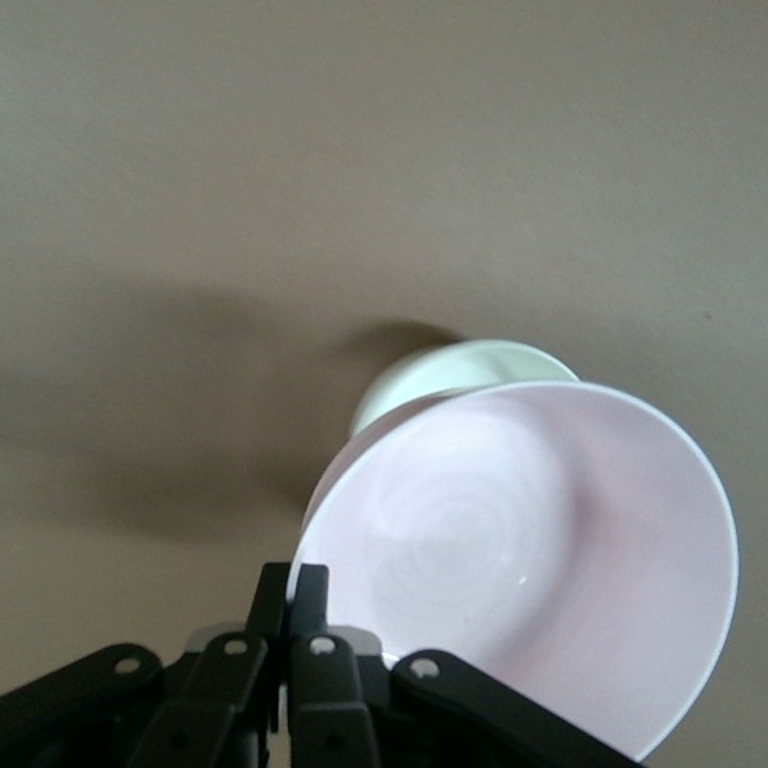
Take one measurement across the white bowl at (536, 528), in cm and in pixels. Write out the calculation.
Actual size ≈ 10.5 cm
Edges: (347, 462), (731, 616)
Apparent size = √((731 − 347)² + (616 − 462)²) = 414 px
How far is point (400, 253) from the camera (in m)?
0.285
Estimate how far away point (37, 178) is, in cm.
25.1
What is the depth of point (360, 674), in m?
0.117
